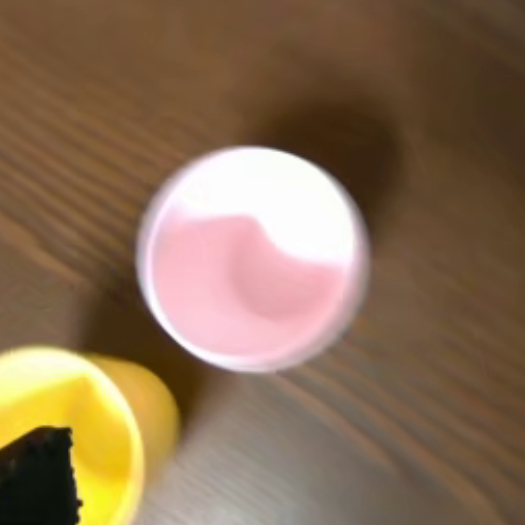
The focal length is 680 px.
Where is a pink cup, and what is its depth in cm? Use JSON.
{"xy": [252, 260], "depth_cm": 27.9}
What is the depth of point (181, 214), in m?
0.246
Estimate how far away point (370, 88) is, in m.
0.331
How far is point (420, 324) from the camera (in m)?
0.315
